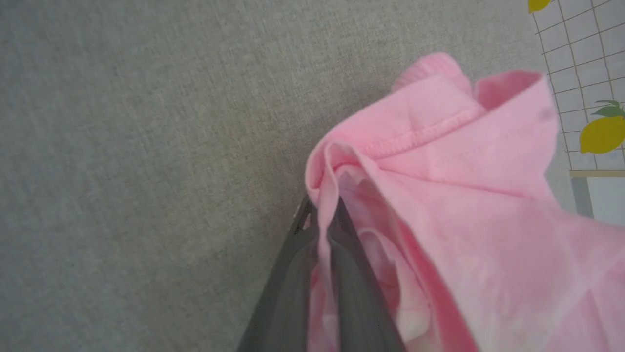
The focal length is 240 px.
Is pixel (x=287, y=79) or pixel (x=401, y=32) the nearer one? Pixel (x=287, y=79)
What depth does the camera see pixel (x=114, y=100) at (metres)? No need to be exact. Roughly 0.09 metres
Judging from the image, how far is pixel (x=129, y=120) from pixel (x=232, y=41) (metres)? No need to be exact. Roughly 0.05 metres
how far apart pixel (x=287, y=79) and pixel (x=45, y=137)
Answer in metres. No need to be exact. Roughly 0.10 metres
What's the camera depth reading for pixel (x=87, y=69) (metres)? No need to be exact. Roughly 0.09 metres
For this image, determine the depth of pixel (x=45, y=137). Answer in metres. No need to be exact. Roughly 0.08 metres
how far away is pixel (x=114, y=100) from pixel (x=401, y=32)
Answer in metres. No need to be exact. Roughly 0.14 metres
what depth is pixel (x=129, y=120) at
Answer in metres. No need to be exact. Roughly 0.09 metres
